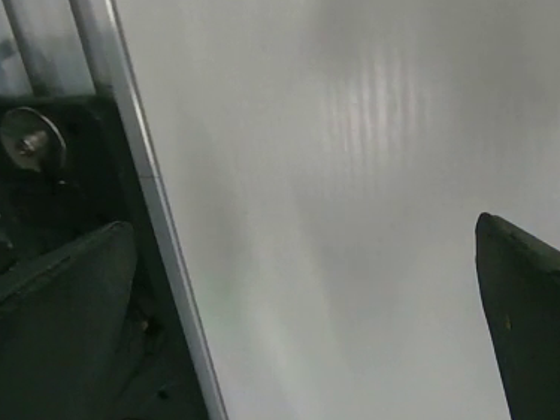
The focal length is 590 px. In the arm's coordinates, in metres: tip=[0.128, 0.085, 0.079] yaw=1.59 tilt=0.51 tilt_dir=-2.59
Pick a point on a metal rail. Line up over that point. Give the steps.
Metal rail: pixel (153, 171)
Spot straight below the gripper: (355, 142)
Offset right in the image ≈ -0.081 m
Offset up in the image ≈ -0.021 m
Image right, in the arm's axes = (cos(yaw), sin(yaw)) = (cos(1.59), sin(1.59)) = (-0.019, 1.000)
Image up, in the arm's axes = (-sin(yaw), cos(yaw)) = (-1.000, -0.019)
Move = offset right × image right + offset up × image up = -0.081 × (-0.019, 1.000) + (-0.021) × (-1.000, -0.019) = (0.023, -0.081) m
Goal = tip + move = (0.128, 0.085) + (0.023, -0.081) = (0.151, 0.004) m
Length of the move = √(0.023² + (-0.081)²) = 0.084 m
Already lined up (within 0.02 m)? 0.084 ≥ 0.02, so no
